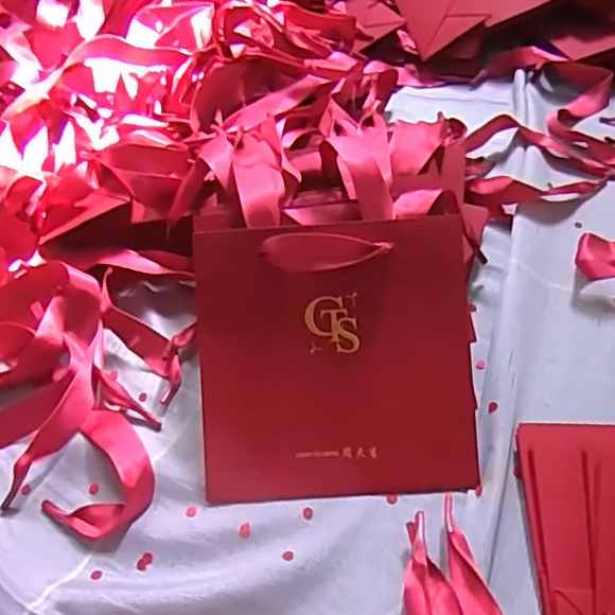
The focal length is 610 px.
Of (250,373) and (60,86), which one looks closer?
(250,373)

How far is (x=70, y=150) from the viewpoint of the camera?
44.2 cm

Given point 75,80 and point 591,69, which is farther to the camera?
point 591,69

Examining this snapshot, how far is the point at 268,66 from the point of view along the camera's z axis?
0.48 metres

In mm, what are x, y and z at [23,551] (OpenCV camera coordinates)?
(-139, 120, 300)

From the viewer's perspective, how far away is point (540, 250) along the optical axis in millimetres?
411

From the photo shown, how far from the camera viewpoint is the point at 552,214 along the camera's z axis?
1.434 ft

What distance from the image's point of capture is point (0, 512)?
319mm

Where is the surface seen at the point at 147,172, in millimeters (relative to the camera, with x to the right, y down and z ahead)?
(-109, -92, 419)

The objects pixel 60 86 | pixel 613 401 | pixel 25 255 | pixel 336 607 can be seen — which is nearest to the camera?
pixel 336 607

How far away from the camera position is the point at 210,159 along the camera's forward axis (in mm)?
377

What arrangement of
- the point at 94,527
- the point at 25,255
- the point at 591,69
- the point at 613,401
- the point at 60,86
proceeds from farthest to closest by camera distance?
1. the point at 591,69
2. the point at 60,86
3. the point at 25,255
4. the point at 613,401
5. the point at 94,527

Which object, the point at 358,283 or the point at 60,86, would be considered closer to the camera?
the point at 358,283

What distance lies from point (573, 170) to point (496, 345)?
19.9cm

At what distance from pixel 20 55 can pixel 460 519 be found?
0.45 metres

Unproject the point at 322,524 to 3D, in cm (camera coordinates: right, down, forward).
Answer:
(0.8, 10.7, 30.2)

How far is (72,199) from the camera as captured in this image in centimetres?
42.2

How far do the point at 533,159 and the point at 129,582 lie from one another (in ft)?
1.32

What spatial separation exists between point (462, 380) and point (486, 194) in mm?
173

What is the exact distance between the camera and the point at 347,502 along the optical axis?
12.18 inches

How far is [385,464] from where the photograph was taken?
0.31 meters

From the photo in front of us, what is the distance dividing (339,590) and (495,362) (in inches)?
5.95

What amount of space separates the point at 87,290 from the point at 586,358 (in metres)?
0.30
